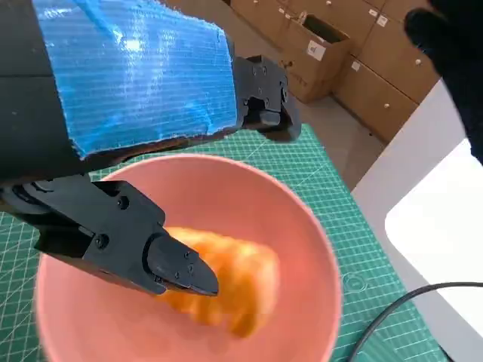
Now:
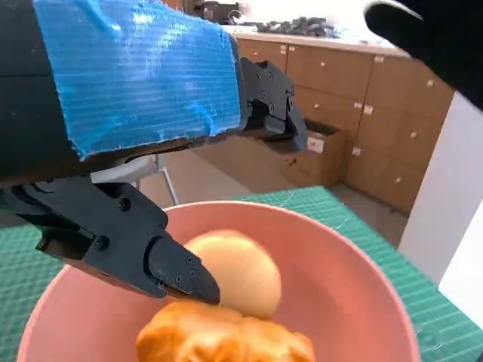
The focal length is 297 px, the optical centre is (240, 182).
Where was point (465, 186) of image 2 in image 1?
[441, 136]
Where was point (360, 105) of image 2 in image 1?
[375, 14]
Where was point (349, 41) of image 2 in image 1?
out of view
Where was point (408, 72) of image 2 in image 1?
out of view
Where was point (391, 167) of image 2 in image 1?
[383, 91]
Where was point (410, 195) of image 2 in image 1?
[392, 123]
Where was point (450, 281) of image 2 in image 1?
[396, 212]
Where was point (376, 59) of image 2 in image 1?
out of view
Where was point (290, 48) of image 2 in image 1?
out of view
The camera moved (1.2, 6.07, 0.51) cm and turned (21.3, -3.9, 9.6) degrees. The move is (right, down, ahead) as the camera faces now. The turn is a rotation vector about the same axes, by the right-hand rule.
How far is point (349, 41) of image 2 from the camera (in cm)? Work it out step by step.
In image 1: out of view, so can't triangulate
Estimated depth ≈ 166.9 cm
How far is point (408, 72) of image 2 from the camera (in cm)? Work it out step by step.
In image 1: out of view, so can't triangulate
Estimated depth ≈ 142.4 cm
